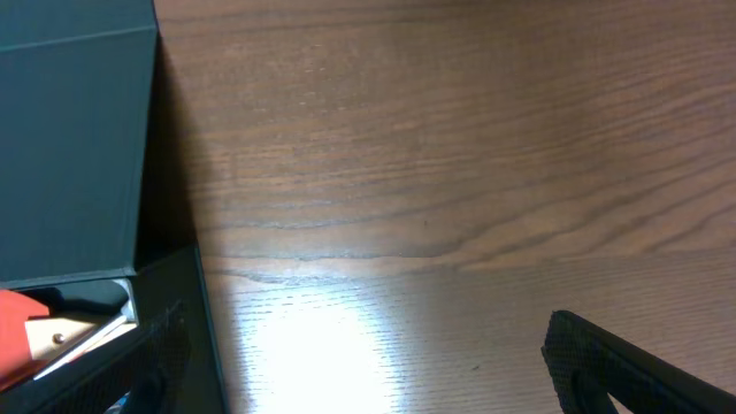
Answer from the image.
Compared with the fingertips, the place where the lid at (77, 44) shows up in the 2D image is higher.
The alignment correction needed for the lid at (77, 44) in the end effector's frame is 22 cm to the left and 7 cm up.
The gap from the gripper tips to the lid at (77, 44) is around 32 cm.
